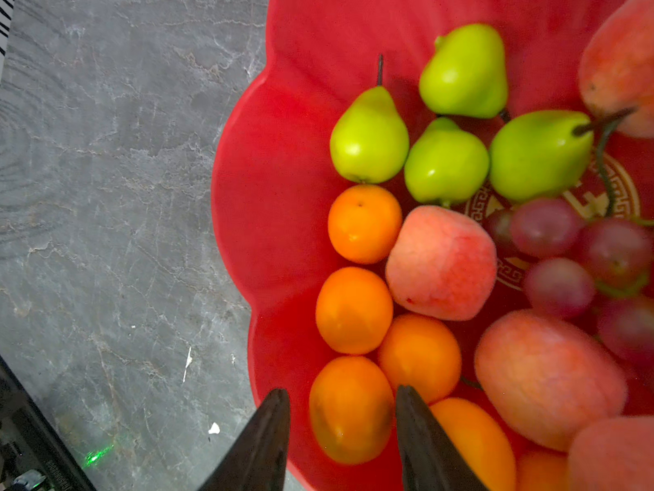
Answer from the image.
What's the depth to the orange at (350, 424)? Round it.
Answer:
Roughly 0.09 meters from the viewpoint.
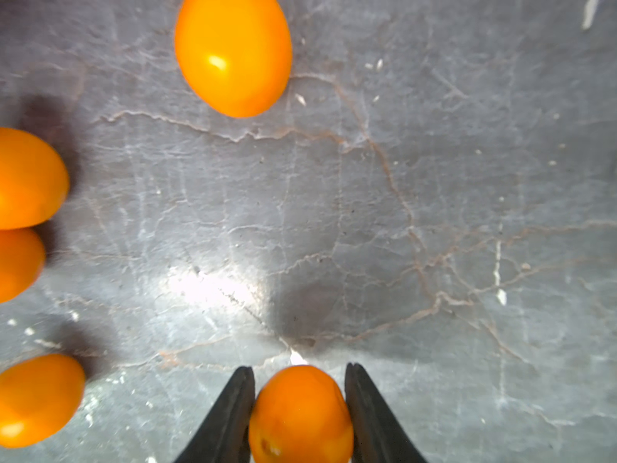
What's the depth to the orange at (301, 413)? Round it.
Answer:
Roughly 0.07 meters from the viewpoint.
